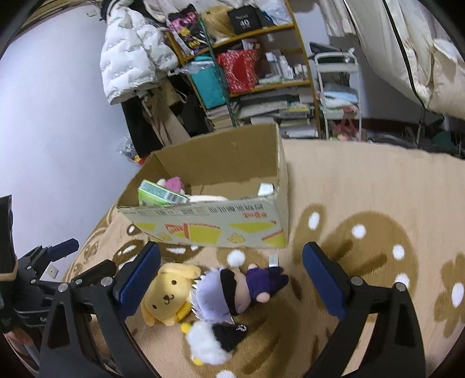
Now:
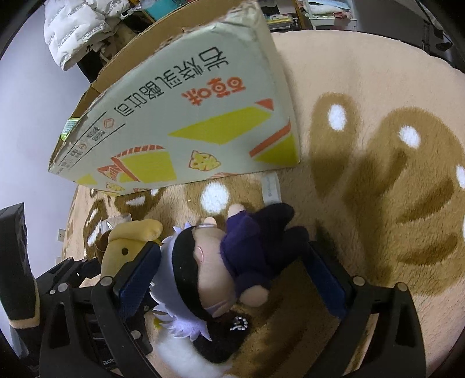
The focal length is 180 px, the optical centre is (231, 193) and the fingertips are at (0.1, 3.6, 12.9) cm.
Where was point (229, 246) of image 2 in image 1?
[252, 277]
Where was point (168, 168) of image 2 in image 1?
[215, 238]
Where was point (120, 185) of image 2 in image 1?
[171, 237]
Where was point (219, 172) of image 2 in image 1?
[242, 245]
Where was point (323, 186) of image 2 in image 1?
[298, 259]
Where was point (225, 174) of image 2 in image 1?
[245, 247]
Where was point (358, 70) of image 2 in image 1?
[339, 184]
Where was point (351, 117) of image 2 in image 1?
[321, 221]
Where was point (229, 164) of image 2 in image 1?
[249, 242]
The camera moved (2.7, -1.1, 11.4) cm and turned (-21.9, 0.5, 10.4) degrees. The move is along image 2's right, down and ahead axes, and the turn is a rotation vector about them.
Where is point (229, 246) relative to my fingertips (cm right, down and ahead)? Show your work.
Match in image 1: (252, 277)
Lens distortion: too large to triangulate
Depth by eye ≈ 9.1 cm
Right of the camera = (x - centre x) × depth / focal length = (229 - 231) × 9.1 / 180 = -0.1 cm
Down from the camera = (y - centre y) × depth / focal length = (246 - 193) × 9.1 / 180 = 2.7 cm
From the fingertips = (right, down, depth) - fingertips = (-0.1, 2.7, 9.1) - (0.1, 3.6, 12.9) = (-0.2, -0.9, -3.8) cm
If I closed now, would that point be between the fingertips? no
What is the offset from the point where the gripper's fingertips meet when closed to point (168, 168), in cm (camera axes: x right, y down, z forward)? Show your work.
Match in image 1: (215, 238)
Lens distortion: small
Corrected for the turn = (215, 238) rotated by (21.9, -0.5, -10.4) degrees = (216, 171)
Shift in x = 216 - 168 = 48 px
Pixels from centre = 216 - 231 = -15 px
Depth = (focal length × move right - pixels from centre × move ahead) / shift = (180 × 2.7 - (-15) × 11.4) / 48 = (486 - (-171)) / 48 = 657 / 48 = 13.7 cm
Right of the camera ≈ -5.0 cm
Down from the camera ≈ -1.9 cm
From the fingertips = (right, down, depth) - fingertips = (-5.0, -1.9, 13.7) - (0.1, 3.6, 12.9) = (-5.1, -5.5, 0.8) cm
If I closed now, would that point be between the fingertips? no
